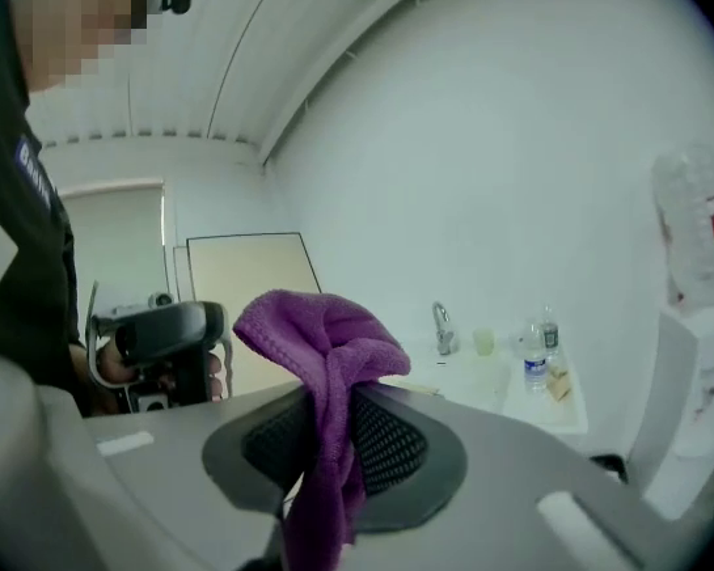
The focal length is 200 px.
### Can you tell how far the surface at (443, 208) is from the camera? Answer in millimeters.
827

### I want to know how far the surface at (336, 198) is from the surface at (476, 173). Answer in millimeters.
858

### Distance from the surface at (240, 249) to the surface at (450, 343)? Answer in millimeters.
1435

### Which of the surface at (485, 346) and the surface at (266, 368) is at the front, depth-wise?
surface at (485, 346)

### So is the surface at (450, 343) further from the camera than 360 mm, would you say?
Yes.

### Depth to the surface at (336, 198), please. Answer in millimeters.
1256

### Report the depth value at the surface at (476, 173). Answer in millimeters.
695

